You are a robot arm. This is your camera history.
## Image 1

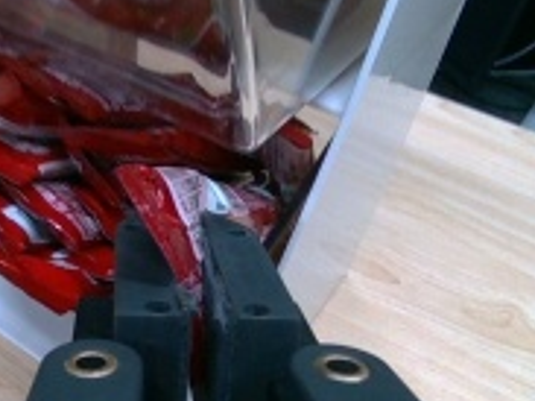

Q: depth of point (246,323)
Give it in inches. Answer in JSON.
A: {"estimate_in": 3}
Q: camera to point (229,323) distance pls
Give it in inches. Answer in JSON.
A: {"estimate_in": 3}
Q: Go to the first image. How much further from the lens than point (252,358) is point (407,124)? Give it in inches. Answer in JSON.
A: {"estimate_in": 6}
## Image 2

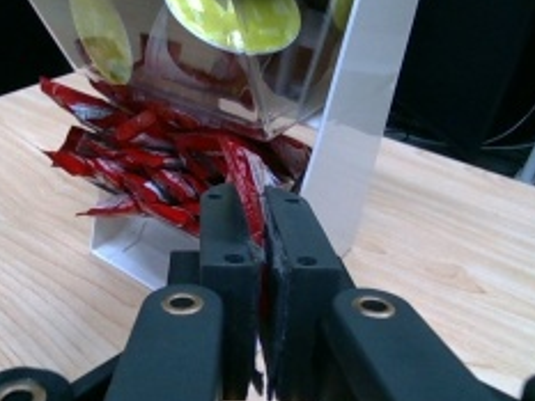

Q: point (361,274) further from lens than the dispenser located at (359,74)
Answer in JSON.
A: {"estimate": true}
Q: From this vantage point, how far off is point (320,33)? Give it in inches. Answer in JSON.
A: {"estimate_in": 8}
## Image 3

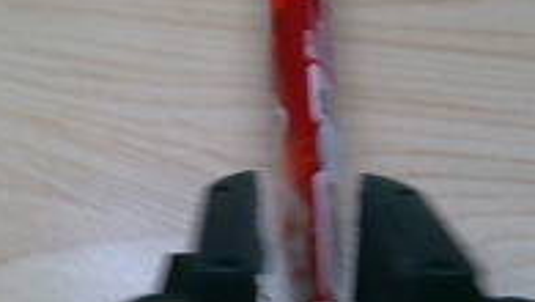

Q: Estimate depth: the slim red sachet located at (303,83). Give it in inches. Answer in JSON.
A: {"estimate_in": 5}
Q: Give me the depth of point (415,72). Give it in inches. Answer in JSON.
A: {"estimate_in": 6}
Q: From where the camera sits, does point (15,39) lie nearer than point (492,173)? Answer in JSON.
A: {"estimate": false}
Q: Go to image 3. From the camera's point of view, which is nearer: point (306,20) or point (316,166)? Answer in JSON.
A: {"estimate": "point (316,166)"}
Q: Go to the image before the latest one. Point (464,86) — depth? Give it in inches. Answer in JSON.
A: {"estimate_in": 63}
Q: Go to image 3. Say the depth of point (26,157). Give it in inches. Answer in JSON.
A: {"estimate_in": 6}
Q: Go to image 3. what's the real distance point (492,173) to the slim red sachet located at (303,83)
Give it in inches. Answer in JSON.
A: {"estimate_in": 2}
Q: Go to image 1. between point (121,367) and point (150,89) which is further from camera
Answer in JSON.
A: {"estimate": "point (150,89)"}
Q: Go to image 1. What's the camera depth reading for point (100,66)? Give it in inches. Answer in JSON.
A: {"estimate_in": 5}
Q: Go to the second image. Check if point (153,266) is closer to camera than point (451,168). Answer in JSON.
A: {"estimate": true}
